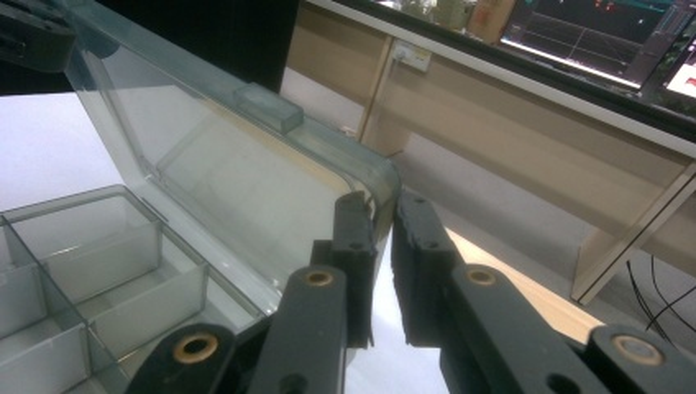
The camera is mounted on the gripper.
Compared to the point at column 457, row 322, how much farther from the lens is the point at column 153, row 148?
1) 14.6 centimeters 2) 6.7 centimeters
1)
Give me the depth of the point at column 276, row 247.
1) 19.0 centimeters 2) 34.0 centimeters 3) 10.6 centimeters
1)
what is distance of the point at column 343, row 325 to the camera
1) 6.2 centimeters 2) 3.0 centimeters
1)
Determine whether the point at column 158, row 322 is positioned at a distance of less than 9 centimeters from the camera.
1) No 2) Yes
1)
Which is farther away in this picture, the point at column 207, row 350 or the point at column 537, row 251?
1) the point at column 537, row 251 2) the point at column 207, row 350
1)
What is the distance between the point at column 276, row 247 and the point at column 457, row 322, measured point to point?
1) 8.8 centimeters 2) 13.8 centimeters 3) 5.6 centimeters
2)
